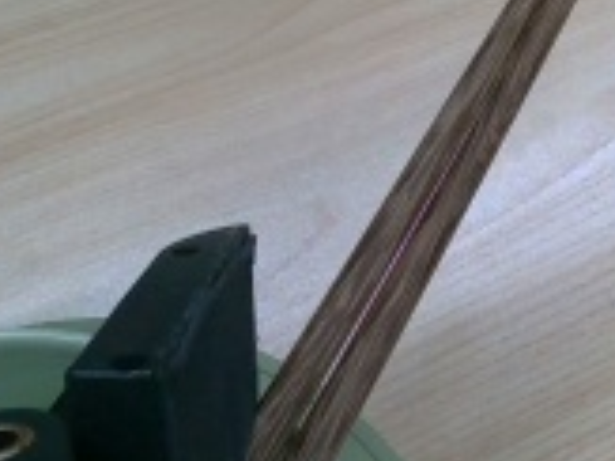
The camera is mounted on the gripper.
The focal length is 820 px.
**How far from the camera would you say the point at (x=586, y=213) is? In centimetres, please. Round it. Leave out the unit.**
19

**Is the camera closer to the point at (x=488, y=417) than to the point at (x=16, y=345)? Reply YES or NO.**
NO

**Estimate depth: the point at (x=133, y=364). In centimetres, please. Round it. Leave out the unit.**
7

